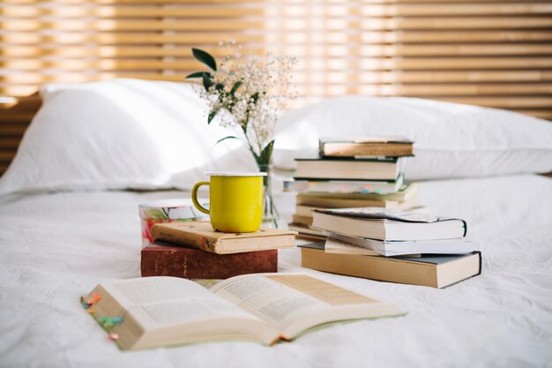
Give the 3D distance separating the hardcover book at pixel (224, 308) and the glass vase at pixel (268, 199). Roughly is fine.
530 millimetres
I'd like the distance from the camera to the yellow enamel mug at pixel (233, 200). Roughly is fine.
1155 millimetres
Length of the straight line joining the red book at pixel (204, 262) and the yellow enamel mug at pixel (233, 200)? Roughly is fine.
96 millimetres
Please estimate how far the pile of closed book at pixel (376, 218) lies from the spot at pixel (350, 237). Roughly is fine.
74 millimetres
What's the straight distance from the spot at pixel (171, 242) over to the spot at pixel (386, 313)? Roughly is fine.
369 millimetres
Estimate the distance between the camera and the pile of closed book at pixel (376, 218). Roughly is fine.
1153 millimetres
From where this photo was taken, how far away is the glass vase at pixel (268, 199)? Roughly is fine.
1439 millimetres
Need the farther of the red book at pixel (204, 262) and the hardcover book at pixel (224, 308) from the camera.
The red book
